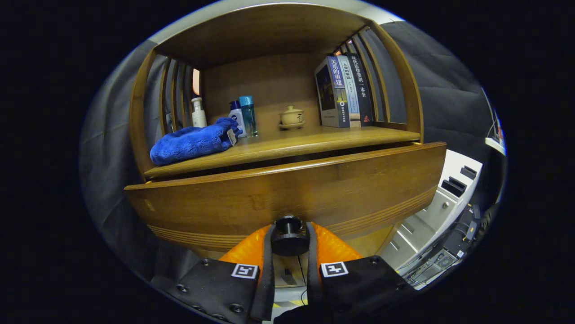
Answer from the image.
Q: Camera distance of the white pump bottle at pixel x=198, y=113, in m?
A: It's roughly 0.371 meters from the lens.
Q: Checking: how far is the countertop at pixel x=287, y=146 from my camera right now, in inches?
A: It's 8.0 inches away.
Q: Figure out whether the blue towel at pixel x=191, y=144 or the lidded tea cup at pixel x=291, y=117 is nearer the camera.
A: The blue towel, it seems.
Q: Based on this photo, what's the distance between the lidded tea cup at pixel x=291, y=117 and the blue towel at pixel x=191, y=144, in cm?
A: About 30.2 centimeters apart.
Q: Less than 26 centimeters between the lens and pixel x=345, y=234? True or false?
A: True
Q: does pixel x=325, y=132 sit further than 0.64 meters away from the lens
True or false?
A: False
